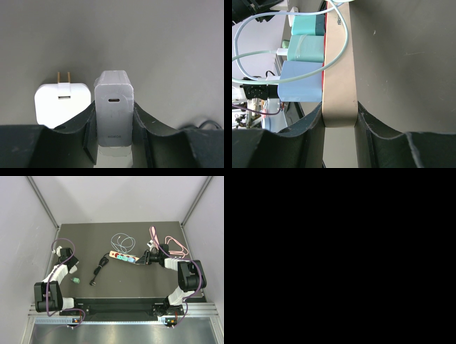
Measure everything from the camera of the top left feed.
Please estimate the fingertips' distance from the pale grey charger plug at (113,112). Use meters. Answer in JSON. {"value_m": 0.043}
